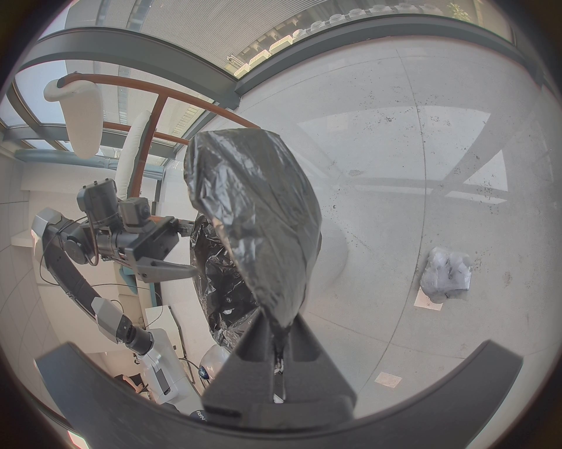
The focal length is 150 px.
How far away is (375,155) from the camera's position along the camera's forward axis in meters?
0.31

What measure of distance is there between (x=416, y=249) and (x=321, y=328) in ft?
1.07

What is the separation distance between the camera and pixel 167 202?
1.65 m

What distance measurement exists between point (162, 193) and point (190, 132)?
4.845 ft

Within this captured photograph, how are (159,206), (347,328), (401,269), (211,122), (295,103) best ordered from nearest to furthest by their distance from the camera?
(401,269) → (347,328) → (295,103) → (211,122) → (159,206)

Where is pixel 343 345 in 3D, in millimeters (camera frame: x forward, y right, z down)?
(333, 172, 328)

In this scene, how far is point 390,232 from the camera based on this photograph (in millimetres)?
291

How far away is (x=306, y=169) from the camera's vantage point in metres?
0.43

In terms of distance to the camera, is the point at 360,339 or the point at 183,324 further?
the point at 183,324

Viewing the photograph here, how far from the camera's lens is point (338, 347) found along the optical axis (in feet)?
1.12

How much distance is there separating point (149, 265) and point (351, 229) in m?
0.39

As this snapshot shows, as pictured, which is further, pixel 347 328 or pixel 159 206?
pixel 159 206

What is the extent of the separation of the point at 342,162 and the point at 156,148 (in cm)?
216.5

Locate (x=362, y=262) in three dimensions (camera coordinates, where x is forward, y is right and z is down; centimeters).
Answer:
(32.7, 19.3, 8.6)

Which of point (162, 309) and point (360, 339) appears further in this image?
point (162, 309)

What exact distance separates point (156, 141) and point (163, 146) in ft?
0.37

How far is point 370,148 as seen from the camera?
0.32 metres

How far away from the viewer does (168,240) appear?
195 millimetres

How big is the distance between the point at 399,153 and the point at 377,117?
4.73 inches

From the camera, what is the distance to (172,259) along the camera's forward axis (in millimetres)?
1427

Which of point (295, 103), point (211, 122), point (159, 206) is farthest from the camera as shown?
point (159, 206)

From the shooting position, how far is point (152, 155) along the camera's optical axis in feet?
5.72

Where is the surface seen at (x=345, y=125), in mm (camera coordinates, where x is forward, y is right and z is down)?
(354, 179, -281)
